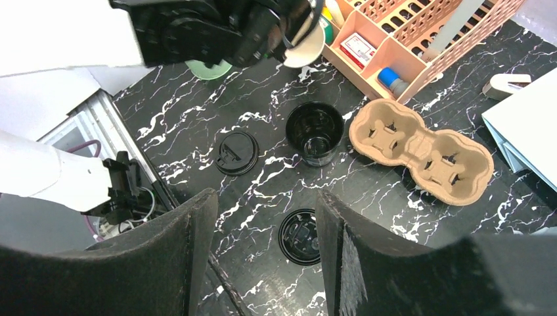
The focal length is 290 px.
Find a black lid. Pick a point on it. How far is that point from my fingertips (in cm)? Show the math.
Where the fingertips would meet: pixel (263, 194), depth ≈ 14.9 cm
Black lid: pixel (238, 147), depth ≈ 53.9 cm
Ahead = object depth - fingertip depth = 53.9 - 14.9 = 39.0 cm
Right of the fingertips ≈ -6.8 cm
Down from the fingertips ≈ -4.2 cm
Total distance = sqrt(ahead^2 + right^2 + down^2) = sqrt(39.0^2 + (-6.8)^2 + (-4.2)^2) = 39.8 cm
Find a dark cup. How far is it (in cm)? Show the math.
Location: (316, 121)
Edge pixels: (303, 159), (324, 103)
Span in pixels = sqrt((324 - 303)^2 + (159 - 103)^2) = 60 px
Real span ≈ 9.2 cm
Depth = focal length * real span / span in pixels = 290 * 9.2 / 60 = 44.5 cm
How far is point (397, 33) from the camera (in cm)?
47.8
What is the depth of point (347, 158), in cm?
50.6
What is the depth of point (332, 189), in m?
0.495
